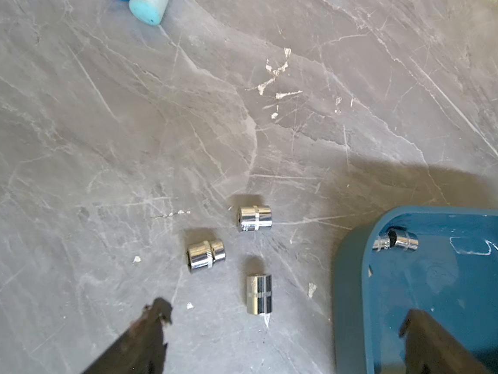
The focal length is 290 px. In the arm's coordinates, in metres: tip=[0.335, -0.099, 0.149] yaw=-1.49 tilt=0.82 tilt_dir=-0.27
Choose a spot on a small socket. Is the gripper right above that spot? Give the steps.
Small socket: at (205, 253)
Spot straight below the gripper: (216, 285)
Offset right in the image ≈ -0.011 m
Offset up in the image ≈ 0.022 m
Image right, in the arm's axes = (cos(yaw), sin(yaw)) = (cos(-1.49), sin(-1.49)) = (0.081, -0.997)
Image up, in the arm's axes = (-sin(yaw), cos(yaw)) = (0.997, 0.081)
Move = offset right * image right + offset up * image up = -0.011 * (0.081, -0.997) + 0.022 * (0.997, 0.081) = (0.021, 0.013) m
Goal = tip + move = (0.335, -0.099) + (0.021, 0.013) = (0.356, -0.086) m
Length of the move = sqrt(0.021^2 + 0.013^2) = 0.025 m
Lined up (within 0.02 m)? 0.025 >= 0.02, so no
